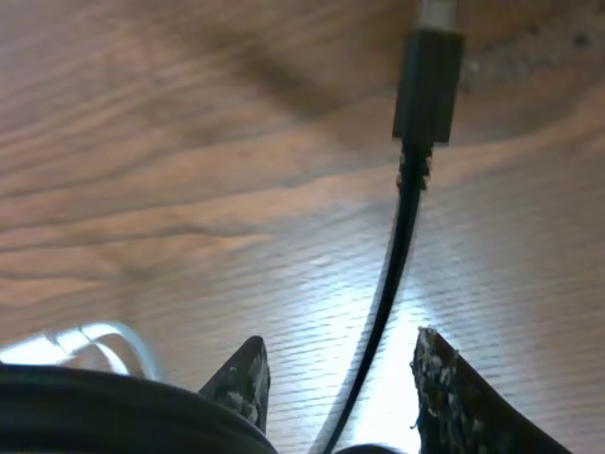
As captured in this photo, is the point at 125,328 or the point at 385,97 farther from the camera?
the point at 125,328

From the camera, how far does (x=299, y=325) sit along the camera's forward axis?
207 millimetres

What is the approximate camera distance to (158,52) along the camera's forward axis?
0.636 ft

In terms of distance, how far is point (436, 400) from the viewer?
0.258 ft

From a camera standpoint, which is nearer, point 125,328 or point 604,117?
point 604,117

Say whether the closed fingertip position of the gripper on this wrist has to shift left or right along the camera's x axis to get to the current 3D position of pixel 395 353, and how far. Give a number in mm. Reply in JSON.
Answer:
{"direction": "right", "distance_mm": 38}

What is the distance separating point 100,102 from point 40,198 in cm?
6.5

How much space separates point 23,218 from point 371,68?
0.203m

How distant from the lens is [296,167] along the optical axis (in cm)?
18.9

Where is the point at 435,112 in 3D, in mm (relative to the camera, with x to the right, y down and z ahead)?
(56, -48, 168)

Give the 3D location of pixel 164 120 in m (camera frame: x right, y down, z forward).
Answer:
(-0.065, -0.051, 0.201)

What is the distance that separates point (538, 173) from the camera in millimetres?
162

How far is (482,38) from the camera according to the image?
0.157 meters

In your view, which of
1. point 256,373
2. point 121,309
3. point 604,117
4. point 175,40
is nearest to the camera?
point 256,373

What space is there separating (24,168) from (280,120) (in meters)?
0.145

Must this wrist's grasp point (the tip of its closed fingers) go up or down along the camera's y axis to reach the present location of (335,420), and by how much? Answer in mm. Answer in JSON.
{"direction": "down", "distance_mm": 67}

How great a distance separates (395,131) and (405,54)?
0.031m

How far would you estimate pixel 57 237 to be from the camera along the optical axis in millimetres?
233

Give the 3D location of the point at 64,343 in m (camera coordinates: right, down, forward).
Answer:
(-0.138, 0.068, 0.249)

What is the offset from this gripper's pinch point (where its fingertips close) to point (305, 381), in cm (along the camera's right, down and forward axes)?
(-0.5, 4.6, 11.9)

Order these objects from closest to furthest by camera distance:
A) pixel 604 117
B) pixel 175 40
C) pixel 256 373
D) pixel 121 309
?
1. pixel 256 373
2. pixel 604 117
3. pixel 175 40
4. pixel 121 309

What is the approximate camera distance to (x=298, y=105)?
18.3 centimetres

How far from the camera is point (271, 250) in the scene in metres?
0.202

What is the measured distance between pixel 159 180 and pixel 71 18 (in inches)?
3.39

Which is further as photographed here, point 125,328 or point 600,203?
point 125,328

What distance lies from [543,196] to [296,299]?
12.2cm

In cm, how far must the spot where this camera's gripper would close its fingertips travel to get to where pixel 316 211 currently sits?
10.5
